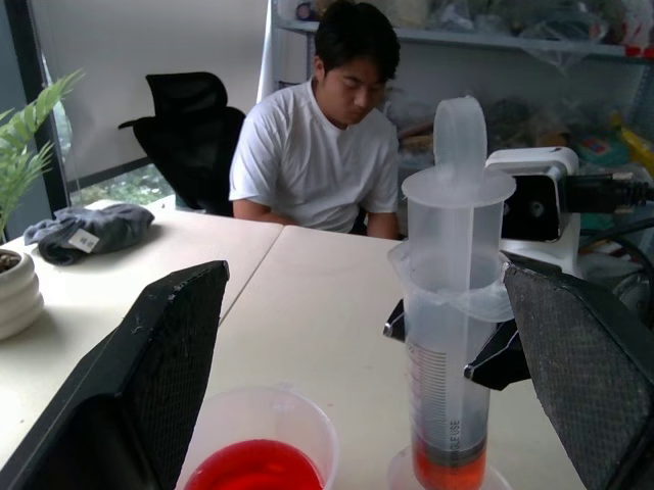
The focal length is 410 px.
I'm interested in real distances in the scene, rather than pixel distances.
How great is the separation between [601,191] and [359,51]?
0.760 m

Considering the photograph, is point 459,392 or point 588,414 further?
point 459,392

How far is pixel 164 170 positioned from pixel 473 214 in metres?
1.183

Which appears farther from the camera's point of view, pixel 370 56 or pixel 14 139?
pixel 370 56

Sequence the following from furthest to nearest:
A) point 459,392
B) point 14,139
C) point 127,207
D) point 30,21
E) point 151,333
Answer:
point 30,21 > point 127,207 > point 14,139 > point 459,392 > point 151,333

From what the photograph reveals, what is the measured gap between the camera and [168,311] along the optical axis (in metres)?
0.070

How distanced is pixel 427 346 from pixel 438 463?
2.99 inches

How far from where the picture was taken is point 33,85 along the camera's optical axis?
0.872 meters

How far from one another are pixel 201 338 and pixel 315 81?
39.61 inches

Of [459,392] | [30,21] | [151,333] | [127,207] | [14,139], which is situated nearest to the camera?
[151,333]

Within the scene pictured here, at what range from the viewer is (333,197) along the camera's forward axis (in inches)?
43.84

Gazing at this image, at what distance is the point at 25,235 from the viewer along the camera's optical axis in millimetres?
579

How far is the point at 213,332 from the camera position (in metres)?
0.092

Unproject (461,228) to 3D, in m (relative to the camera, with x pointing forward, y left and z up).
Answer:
(0.138, -0.046, 0.007)

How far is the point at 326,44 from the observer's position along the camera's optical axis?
866 millimetres

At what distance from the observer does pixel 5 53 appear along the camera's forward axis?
834mm

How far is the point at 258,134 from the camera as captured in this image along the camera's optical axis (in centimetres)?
98.2

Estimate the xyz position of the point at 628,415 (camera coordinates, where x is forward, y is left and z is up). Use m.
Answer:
(0.061, -0.047, -0.026)

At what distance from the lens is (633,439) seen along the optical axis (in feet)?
0.202

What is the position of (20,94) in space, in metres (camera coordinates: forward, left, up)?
(0.864, 0.668, 0.338)

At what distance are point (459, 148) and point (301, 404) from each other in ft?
0.634

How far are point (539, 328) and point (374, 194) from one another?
1.096m
